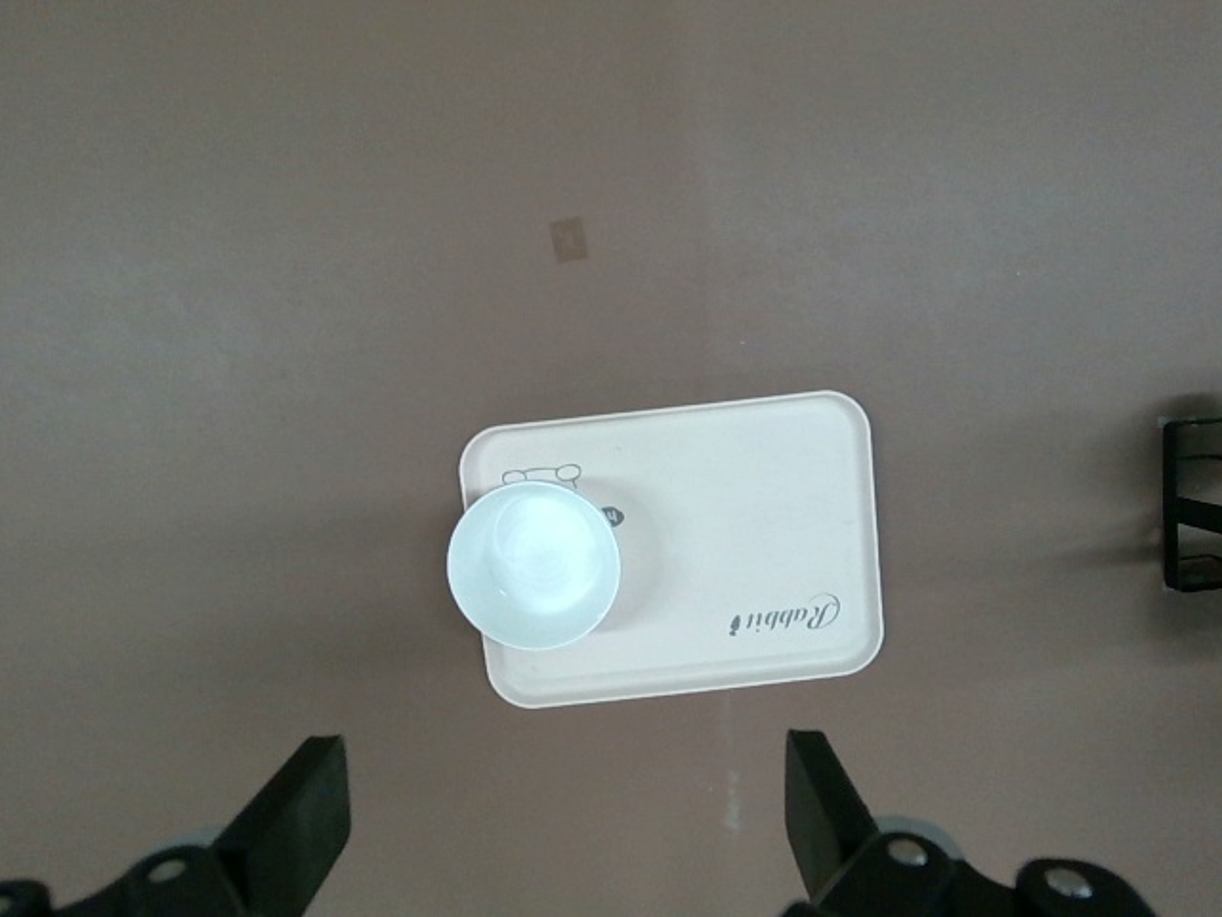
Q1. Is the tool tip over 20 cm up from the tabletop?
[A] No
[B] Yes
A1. [B]

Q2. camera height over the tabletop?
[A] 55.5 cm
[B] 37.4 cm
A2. [A]

